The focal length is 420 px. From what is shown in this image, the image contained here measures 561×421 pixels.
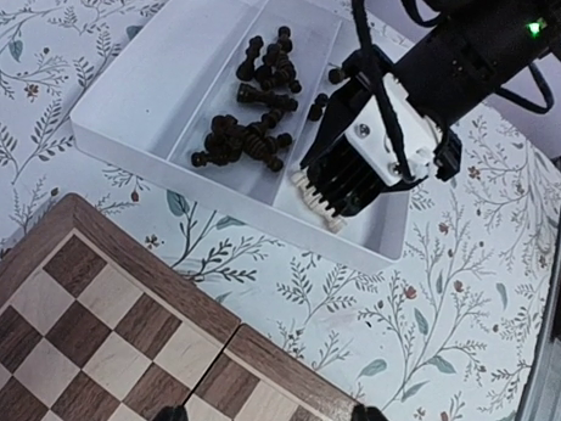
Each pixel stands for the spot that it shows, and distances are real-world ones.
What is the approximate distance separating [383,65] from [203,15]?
23.1 centimetres

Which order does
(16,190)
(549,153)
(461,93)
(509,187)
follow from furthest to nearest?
(549,153), (509,187), (16,190), (461,93)

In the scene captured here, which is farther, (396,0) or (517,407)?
(396,0)

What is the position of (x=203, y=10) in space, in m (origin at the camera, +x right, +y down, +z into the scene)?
(-0.081, -0.214, 0.403)

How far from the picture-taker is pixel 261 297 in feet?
0.945

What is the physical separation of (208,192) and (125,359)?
0.127 metres

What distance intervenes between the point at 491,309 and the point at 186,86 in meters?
0.345

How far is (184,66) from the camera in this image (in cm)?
36.0

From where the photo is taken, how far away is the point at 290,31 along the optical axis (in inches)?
16.21

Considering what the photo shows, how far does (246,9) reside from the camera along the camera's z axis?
0.426 m

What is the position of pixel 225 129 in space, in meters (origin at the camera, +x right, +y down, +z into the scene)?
(-0.042, -0.062, 0.313)

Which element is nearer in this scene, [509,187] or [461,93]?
[461,93]

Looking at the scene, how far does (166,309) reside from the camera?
239 mm

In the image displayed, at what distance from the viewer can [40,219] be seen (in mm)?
258

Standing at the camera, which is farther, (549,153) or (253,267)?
(549,153)

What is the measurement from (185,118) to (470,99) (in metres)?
0.222

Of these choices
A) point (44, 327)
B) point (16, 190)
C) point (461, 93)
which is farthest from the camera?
point (16, 190)

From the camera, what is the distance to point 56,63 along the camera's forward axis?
32.2 cm

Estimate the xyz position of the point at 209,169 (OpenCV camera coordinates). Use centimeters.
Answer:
(-5.5, -3.2, 31.9)

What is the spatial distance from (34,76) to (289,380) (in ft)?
1.059

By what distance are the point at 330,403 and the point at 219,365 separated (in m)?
0.075

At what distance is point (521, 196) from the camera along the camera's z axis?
0.438m

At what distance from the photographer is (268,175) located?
0.333 meters
